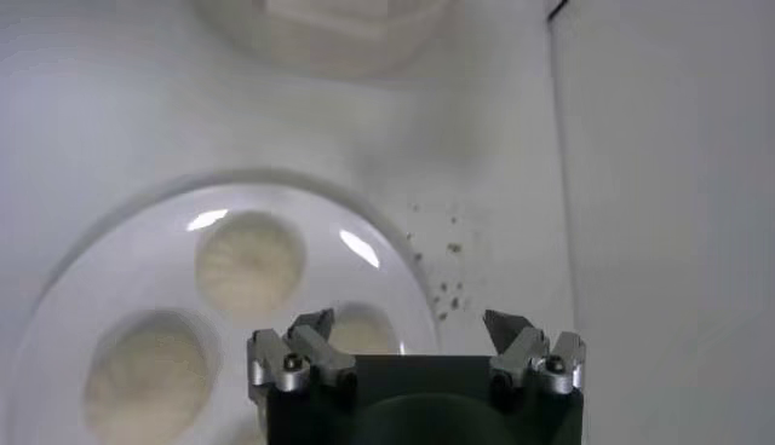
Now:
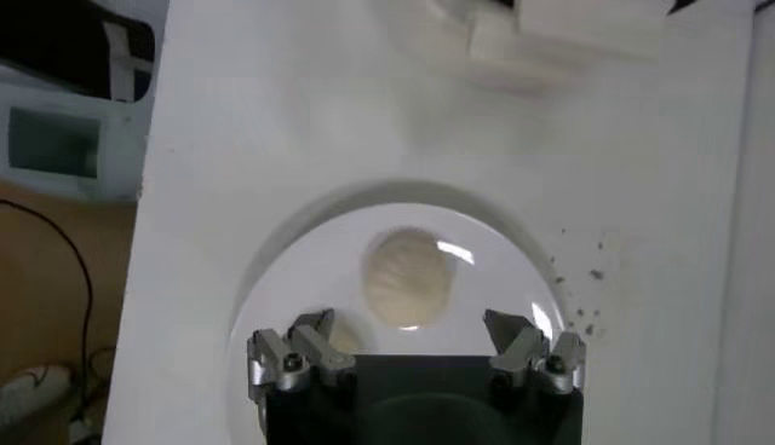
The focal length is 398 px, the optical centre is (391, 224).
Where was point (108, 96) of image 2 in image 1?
out of view
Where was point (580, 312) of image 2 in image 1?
[444, 287]
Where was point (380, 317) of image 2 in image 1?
[219, 306]
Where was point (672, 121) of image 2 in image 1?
[501, 106]
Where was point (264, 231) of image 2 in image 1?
[77, 227]
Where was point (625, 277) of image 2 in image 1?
[481, 248]
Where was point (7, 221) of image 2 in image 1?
out of view
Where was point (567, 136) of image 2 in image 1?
[408, 119]
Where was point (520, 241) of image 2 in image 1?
[374, 220]
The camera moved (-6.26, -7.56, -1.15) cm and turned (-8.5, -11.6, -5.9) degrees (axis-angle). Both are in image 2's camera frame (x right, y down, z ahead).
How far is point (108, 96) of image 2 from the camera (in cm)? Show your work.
In image 1: out of view, so can't triangulate
Depth ≈ 80.8 cm
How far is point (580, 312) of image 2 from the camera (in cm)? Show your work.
In image 1: (444, 287)
Lens distortion: small
Corrected for the turn = (444, 287) rotated by (8.5, 11.6, 5.9) degrees = (524, 238)
Shift in y = 238 - 312 = -74 px
Pixels from centre = 238 - 224 = 14 px
Depth = (focal length × move down - pixels from centre × move ahead) / shift = (398 × (-7.56) - 14 × (-1.15)) / (-74) = (-3008.88 - (-16.1)) / (-74) = -2992.78 / (-74) = 40.4 cm
